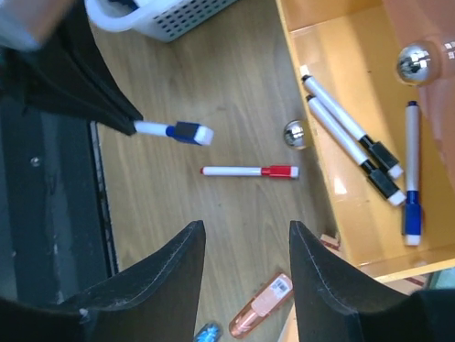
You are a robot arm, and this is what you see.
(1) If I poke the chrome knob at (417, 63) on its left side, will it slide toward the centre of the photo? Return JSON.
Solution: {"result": "no"}
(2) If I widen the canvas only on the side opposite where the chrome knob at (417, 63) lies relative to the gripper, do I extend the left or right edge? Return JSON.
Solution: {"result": "left"}
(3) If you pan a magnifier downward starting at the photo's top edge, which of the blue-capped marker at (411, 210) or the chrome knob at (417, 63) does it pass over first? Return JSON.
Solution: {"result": "the chrome knob"}
